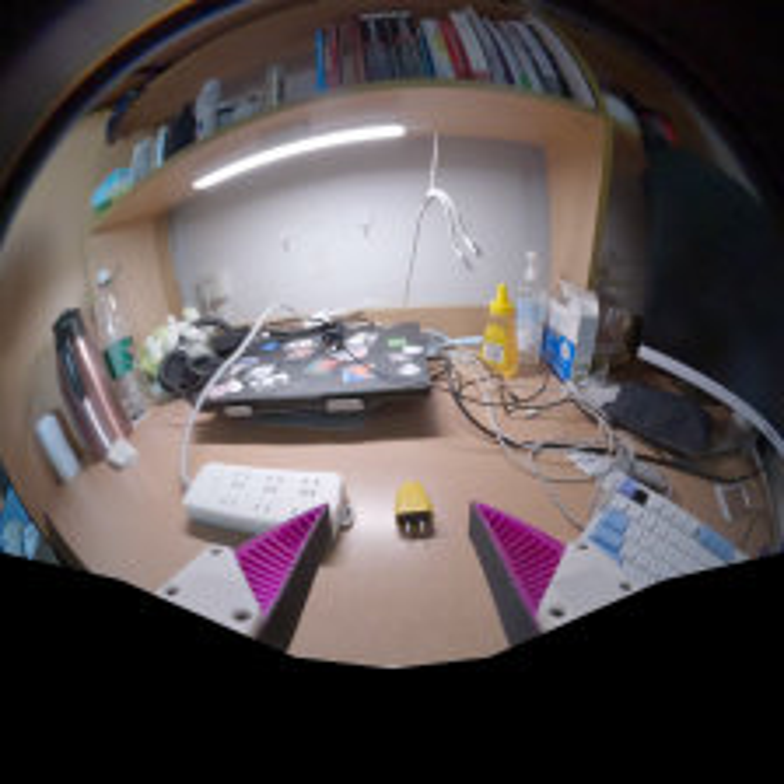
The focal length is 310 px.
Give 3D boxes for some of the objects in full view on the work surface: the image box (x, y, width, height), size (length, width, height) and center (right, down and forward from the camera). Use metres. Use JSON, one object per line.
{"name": "yellow plug adapter", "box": [396, 483, 38, 53], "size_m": [0.040, 0.033, 0.027], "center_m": [0.021, 0.107, 0.271]}

